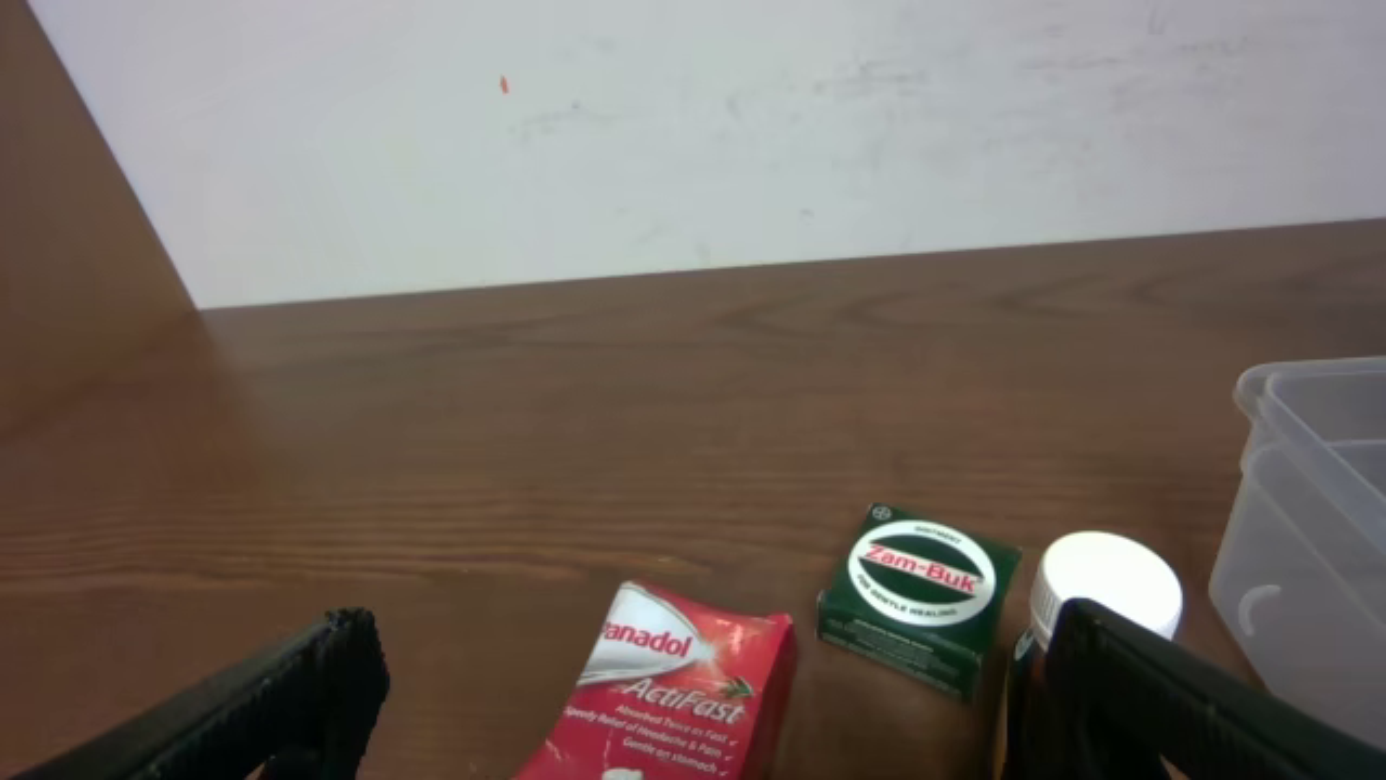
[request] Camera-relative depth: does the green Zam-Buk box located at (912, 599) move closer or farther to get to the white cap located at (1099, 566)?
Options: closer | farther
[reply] closer
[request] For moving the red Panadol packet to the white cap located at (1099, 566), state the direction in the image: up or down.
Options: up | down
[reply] up
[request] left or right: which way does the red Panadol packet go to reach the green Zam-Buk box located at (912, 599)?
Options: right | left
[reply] right
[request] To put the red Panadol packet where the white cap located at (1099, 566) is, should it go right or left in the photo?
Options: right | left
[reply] right
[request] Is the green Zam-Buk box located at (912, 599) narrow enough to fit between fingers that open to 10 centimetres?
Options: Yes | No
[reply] Yes
